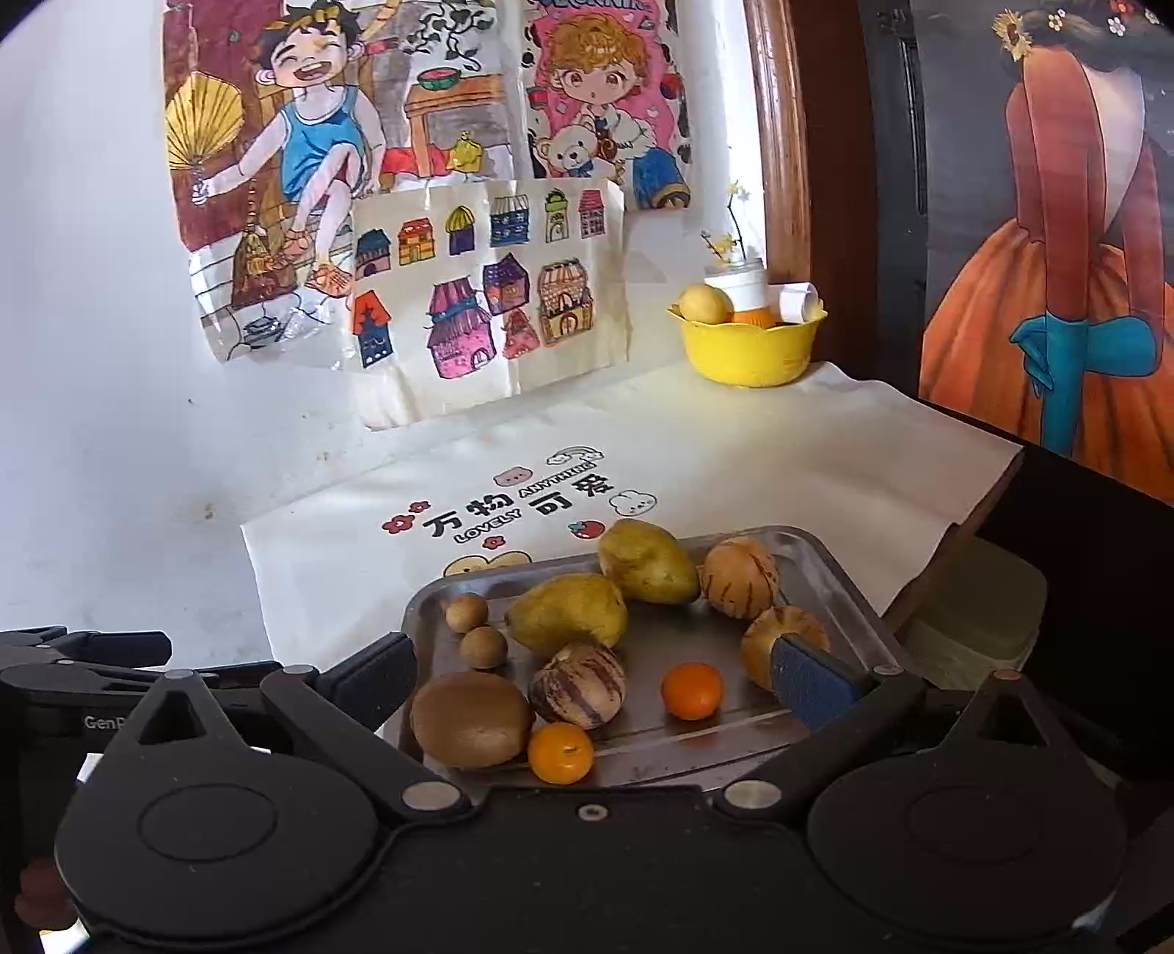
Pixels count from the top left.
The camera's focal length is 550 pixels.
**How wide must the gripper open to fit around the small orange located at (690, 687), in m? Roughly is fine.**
0.03

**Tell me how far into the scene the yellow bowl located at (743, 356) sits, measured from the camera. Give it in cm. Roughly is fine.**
63

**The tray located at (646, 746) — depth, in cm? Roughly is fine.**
27

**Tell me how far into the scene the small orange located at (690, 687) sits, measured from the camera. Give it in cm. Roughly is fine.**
28

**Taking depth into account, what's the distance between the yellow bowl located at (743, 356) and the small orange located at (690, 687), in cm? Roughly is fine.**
47

